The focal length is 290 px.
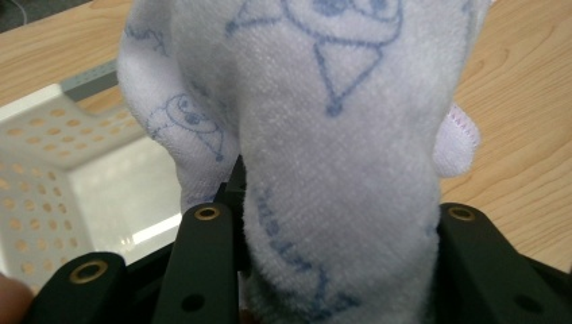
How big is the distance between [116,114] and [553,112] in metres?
0.417

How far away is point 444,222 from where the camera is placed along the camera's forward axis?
73 millimetres

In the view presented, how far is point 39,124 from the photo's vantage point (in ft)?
0.677

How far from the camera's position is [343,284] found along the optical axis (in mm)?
62

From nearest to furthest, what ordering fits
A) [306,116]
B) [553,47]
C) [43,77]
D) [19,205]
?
[306,116], [19,205], [43,77], [553,47]

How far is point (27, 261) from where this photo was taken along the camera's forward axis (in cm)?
18.1

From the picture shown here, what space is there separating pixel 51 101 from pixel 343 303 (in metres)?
0.227

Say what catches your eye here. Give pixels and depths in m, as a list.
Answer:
- cloth (337, 135): 0.059 m

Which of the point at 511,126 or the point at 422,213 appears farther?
the point at 511,126

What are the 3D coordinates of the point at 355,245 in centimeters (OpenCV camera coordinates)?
(1.5, 1.7, 6.1)

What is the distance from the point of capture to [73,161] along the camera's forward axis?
0.837 feet

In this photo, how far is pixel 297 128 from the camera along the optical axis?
6.0cm

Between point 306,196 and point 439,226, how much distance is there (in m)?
0.038

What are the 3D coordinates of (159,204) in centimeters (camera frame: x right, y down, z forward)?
(-11.0, 3.8, 25.8)

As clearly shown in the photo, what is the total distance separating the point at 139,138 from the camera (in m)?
0.270

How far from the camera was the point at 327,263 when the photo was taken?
6.2 centimetres

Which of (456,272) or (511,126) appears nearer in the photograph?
(456,272)

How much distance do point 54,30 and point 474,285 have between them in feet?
1.319
